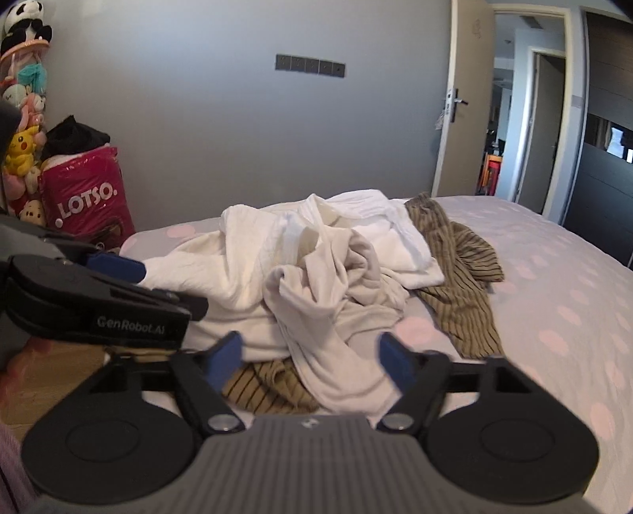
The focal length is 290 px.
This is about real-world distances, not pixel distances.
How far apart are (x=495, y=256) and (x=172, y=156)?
4.804ft

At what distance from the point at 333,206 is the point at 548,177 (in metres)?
4.426

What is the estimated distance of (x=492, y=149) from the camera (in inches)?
133.54

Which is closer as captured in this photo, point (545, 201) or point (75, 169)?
point (75, 169)

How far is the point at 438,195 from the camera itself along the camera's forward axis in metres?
2.084

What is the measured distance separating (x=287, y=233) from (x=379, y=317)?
0.597ft

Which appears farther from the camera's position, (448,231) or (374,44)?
(374,44)

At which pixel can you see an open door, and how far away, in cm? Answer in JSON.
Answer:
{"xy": [455, 117], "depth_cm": 182.3}

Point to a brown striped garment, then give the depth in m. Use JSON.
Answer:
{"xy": [455, 276], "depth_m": 0.504}

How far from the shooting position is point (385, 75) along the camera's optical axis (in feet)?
5.231

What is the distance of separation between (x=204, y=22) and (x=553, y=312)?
5.820 feet

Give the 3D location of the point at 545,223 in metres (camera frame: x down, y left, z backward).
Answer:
(-0.164, -1.086, -1.079)

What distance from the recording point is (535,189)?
317.1 centimetres

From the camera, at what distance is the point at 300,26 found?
126.5 cm

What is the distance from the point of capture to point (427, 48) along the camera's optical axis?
1580mm

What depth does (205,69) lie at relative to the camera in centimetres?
118.7

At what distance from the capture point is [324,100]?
1542 millimetres

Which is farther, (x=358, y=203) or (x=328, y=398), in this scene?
(x=358, y=203)

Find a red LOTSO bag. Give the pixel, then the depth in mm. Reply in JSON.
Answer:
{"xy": [85, 197], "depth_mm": 877}

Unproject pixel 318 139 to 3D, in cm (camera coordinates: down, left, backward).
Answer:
(-69.0, -1.0, -163.8)
